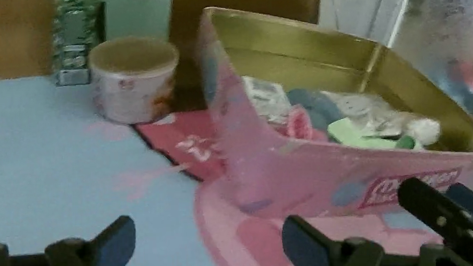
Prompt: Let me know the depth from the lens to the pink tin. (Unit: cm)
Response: 22.5 centimeters

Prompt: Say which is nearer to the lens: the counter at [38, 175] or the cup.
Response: The counter

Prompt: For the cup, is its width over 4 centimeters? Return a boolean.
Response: True

